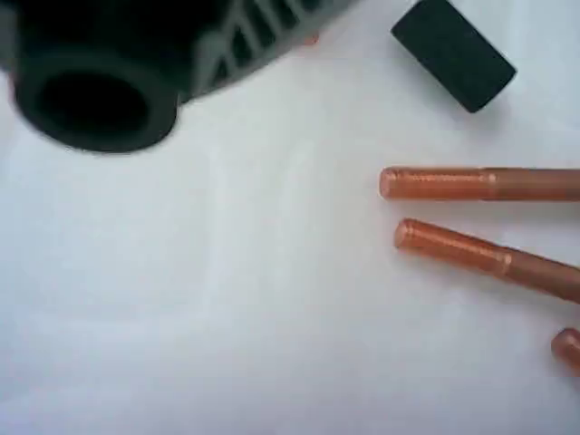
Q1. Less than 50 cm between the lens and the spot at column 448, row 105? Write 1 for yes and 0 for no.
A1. 1

